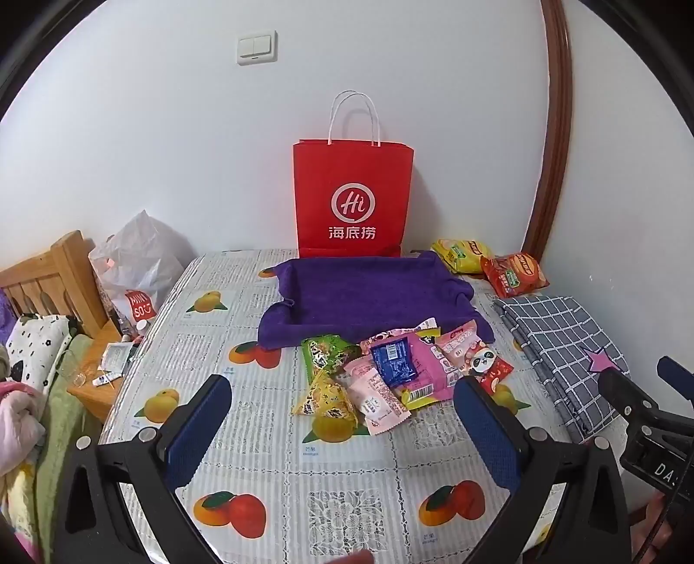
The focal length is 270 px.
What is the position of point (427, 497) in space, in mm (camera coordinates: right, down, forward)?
(93, 215, 224)

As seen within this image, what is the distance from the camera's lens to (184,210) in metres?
0.58

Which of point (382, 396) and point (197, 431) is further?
point (382, 396)

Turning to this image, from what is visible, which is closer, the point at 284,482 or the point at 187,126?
the point at 284,482

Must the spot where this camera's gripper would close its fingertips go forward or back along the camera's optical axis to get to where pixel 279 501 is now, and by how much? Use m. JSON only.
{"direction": "forward", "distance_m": 0.088}

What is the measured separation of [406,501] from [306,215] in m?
0.50

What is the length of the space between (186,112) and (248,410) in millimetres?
644

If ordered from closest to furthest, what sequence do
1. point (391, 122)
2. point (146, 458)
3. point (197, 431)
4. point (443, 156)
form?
point (146, 458) → point (197, 431) → point (391, 122) → point (443, 156)

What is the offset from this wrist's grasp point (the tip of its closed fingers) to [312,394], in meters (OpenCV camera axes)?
(-0.036, 0.075, 0.172)

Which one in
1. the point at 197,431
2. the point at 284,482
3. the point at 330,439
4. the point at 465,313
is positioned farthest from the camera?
the point at 465,313

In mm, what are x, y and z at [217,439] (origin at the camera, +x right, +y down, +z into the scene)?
(-154, 169, 269)

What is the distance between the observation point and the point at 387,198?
0.49 metres

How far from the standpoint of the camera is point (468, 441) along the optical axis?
27.5 cm

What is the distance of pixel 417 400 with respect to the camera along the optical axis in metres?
0.30

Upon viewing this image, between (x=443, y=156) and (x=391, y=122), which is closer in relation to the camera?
(x=391, y=122)

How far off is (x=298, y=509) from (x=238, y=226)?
618mm

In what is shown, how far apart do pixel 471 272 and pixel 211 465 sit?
0.64 meters

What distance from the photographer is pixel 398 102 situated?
1.530ft

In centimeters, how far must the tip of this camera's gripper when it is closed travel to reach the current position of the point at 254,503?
21.9

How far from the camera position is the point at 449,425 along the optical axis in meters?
0.30

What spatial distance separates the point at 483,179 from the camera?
584 mm

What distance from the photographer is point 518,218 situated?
652 millimetres

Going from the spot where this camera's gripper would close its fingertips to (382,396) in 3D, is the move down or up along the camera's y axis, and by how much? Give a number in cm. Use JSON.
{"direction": "down", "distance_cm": 7.9}

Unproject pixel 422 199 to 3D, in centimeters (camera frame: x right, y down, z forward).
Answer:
(20.1, -25.6, 61.7)

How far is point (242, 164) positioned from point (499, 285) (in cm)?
64.6

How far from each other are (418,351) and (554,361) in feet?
0.84

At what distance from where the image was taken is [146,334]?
0.40m
